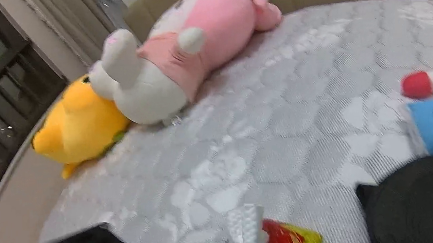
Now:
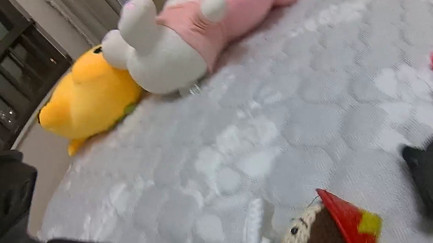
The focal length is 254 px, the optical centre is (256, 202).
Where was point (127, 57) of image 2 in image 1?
[112, 89]
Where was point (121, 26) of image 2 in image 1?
[104, 61]
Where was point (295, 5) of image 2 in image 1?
[276, 29]
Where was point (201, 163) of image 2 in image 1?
[177, 197]
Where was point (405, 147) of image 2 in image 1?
[358, 185]
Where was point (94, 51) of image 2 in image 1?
[83, 80]
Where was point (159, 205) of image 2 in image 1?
[140, 236]
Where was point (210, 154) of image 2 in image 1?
[185, 189]
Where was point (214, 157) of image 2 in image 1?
[189, 192]
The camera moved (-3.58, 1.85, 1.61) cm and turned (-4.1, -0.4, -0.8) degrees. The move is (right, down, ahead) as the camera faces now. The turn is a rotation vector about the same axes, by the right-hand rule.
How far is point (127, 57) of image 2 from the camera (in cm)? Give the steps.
Same point in image 1: (112, 89)
Lens distortion: too large to triangulate
Depth ~ 39.4 cm
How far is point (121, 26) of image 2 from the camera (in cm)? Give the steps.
Same point in image 1: (104, 61)
Lens distortion: too large to triangulate
Depth ~ 29.5 cm
